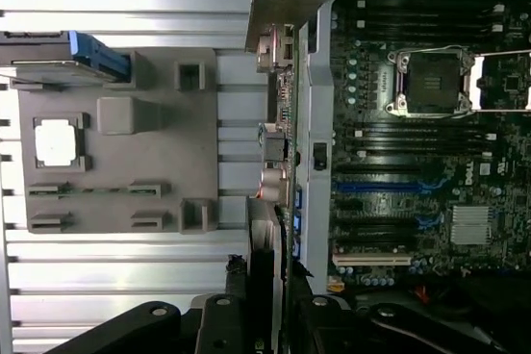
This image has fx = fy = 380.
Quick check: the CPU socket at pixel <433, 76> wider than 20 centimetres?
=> no
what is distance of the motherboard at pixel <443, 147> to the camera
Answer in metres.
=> around 0.421 metres
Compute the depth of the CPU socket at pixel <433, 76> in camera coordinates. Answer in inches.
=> around 16.2 inches
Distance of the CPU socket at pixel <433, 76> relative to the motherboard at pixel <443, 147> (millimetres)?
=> around 80 millimetres
